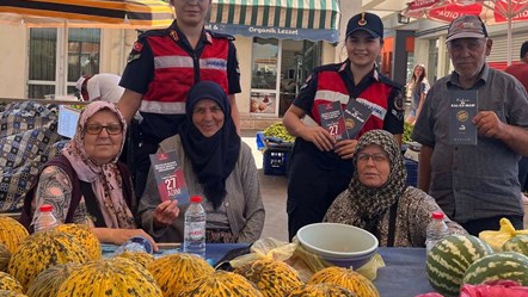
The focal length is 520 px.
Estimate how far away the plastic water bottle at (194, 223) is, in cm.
251.0
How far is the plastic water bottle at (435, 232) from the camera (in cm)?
249.0
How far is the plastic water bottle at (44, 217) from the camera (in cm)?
217.0
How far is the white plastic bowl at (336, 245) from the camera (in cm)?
224.0
